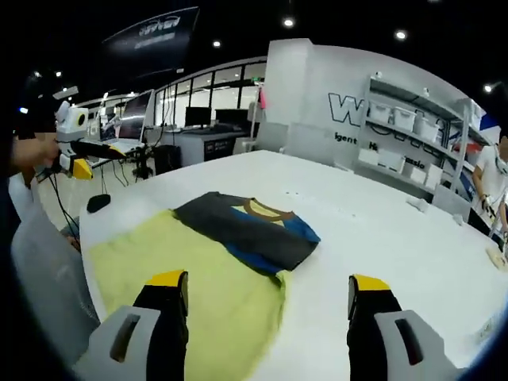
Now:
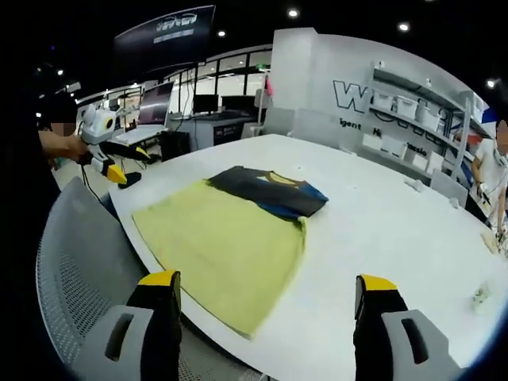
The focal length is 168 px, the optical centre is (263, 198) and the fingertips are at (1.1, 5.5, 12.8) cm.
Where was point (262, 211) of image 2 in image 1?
[232, 259]
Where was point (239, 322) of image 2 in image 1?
out of view
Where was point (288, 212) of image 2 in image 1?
[265, 263]
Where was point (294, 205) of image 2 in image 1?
[273, 252]
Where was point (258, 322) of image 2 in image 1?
out of view
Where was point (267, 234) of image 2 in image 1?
[233, 296]
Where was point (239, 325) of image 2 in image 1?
out of view
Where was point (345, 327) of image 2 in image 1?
out of view
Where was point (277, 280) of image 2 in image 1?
[239, 363]
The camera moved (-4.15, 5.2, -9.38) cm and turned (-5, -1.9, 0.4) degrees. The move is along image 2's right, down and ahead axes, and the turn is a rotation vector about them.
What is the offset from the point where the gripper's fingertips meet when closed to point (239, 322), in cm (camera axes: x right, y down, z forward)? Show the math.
Same point in image 1: out of view, so can't triangulate
Depth ≈ 16.8 cm
Right of the camera ≈ -3.1 cm
Down from the camera ≈ 15.7 cm
Offset = (right, down, depth) − fingertips = (-3.1, 15.7, 16.8) − (1.1, 5.5, 12.8) = (-4.2, 10.2, 4.0) cm
Would closing now pinch that exact spot? no
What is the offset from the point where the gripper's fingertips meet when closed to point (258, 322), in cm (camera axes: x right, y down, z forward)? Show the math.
Same point in image 1: out of view, so can't triangulate
Depth ≈ 17.1 cm
Right of the camera ≈ -0.7 cm
Down from the camera ≈ 15.8 cm
Offset = (right, down, depth) − fingertips = (-0.7, 15.8, 17.1) − (1.1, 5.5, 12.8) = (-1.8, 10.3, 4.3) cm
Would closing now pinch that exact spot? no
